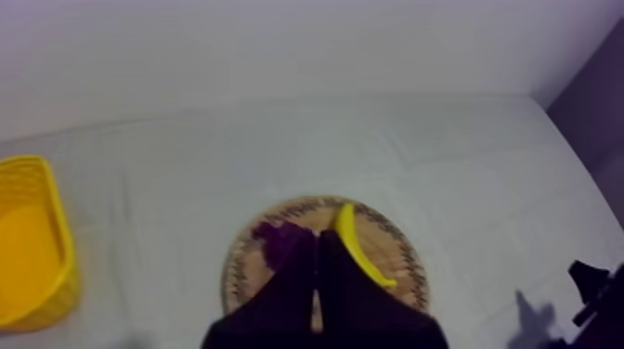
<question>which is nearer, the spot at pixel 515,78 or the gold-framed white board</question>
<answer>No gold-framed white board in view.</answer>
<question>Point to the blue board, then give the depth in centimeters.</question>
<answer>Not found.</answer>
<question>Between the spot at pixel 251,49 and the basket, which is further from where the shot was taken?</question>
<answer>spot at pixel 251,49</answer>
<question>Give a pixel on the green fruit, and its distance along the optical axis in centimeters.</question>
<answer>Not found.</answer>
